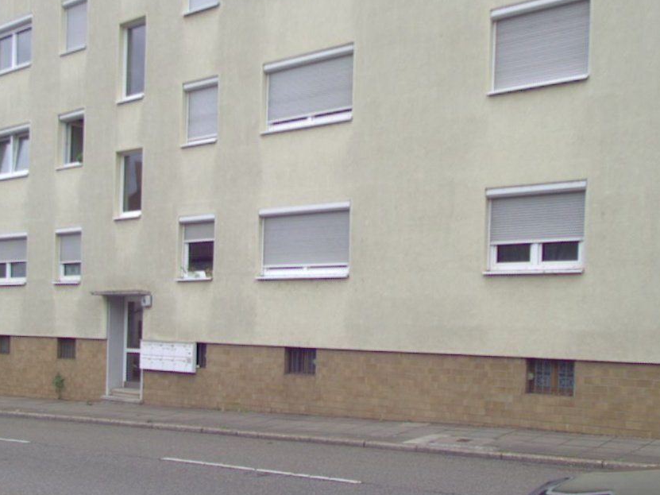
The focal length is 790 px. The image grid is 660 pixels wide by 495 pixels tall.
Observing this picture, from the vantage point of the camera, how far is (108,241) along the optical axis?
1898cm

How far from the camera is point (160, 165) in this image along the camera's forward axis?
59.6 feet

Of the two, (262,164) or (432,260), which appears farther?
(262,164)

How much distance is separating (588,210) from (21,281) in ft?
49.6

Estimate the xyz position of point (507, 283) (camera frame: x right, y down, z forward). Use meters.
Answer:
(2.87, 0.58, 13.20)

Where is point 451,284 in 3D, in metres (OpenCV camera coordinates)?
(2.07, 0.62, 13.75)

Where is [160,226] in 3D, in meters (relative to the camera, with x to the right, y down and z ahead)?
(-3.86, -0.47, 17.96)

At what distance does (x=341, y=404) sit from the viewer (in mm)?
14807

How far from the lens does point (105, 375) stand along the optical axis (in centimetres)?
1873

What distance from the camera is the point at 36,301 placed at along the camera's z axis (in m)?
20.5

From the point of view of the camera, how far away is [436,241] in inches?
550

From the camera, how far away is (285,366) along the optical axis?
15692 millimetres

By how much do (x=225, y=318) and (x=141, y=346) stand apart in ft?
8.46

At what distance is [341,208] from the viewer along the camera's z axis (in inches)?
598

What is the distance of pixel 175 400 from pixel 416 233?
679 cm

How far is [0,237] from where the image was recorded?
71.1 feet

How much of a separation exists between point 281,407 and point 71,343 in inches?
281

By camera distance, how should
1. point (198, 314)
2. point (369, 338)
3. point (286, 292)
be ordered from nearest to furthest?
1. point (369, 338)
2. point (286, 292)
3. point (198, 314)

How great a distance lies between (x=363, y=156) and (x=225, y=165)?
11.4 feet

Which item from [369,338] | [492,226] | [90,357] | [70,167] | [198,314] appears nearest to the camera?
[492,226]

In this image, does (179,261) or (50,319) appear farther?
(50,319)

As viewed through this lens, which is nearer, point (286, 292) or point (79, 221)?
point (286, 292)

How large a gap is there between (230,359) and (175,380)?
5.70 ft
